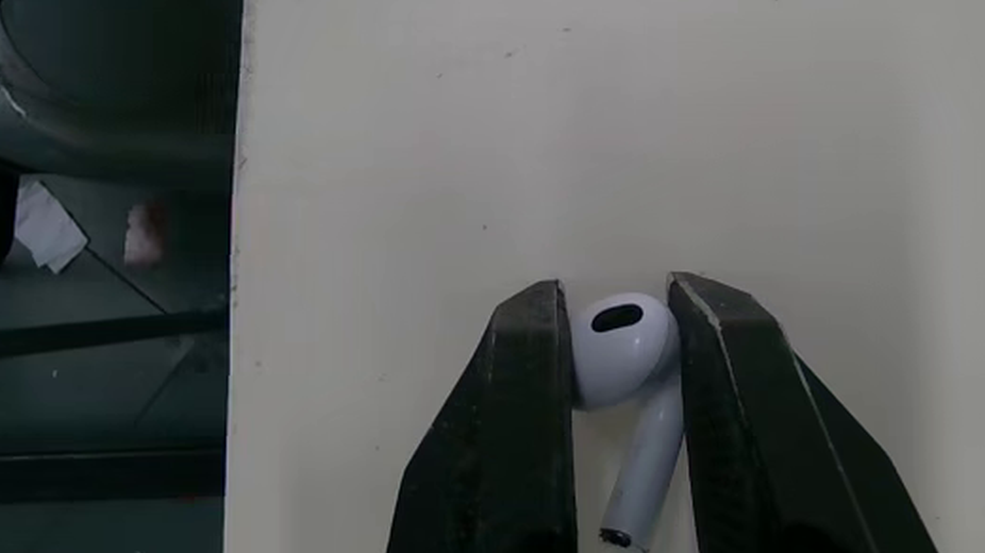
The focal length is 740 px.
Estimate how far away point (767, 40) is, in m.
0.107
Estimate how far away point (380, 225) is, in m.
0.107
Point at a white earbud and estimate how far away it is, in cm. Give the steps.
Location: (625, 336)
Opposite edges: (623, 295), (636, 551)
Size in the image = sqrt((636 - 623)^2 + (551 - 295)^2) = 256 px
Real size: about 3.2 cm
Depth = focal length * real size / size in the image = 740 * 3.2 / 256 = 9.2 cm
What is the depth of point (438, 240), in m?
0.107
